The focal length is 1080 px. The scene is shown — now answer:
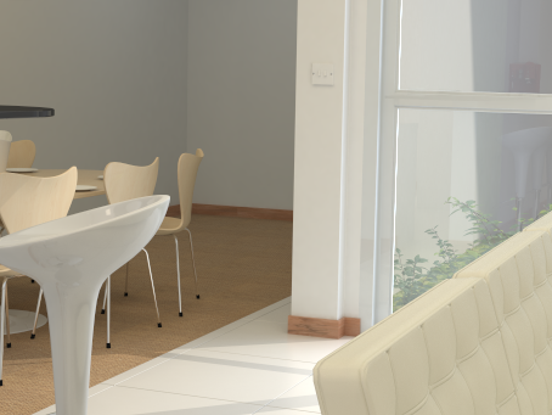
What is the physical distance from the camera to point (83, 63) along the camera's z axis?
28.9 ft

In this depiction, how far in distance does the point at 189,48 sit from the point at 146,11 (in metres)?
0.83

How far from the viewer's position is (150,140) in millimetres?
9862

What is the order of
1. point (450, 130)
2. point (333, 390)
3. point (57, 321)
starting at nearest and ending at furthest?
point (333, 390) → point (57, 321) → point (450, 130)

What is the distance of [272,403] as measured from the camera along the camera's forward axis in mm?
4405

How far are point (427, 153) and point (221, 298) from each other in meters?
1.76

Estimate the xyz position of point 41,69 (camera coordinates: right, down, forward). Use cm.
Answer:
(-177, -104, 832)

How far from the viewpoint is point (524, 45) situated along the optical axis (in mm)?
5135

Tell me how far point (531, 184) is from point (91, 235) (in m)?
3.18

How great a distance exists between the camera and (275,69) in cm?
1005

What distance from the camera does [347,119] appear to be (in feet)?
17.9

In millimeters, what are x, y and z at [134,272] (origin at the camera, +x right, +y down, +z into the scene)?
(-951, 434, 7364)

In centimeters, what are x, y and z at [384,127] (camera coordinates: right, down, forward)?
(55, -41, 545)

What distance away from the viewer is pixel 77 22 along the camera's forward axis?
8698 millimetres

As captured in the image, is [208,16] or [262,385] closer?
[262,385]

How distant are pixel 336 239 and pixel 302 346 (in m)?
0.57

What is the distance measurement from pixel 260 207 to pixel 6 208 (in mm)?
5724

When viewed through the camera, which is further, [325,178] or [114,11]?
[114,11]

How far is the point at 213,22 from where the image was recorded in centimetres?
1026

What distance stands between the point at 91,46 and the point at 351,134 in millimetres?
4029

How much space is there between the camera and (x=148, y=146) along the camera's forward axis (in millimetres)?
9849

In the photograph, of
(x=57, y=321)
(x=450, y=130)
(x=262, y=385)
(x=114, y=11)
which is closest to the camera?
(x=57, y=321)

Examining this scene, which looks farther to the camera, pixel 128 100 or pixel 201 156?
pixel 128 100
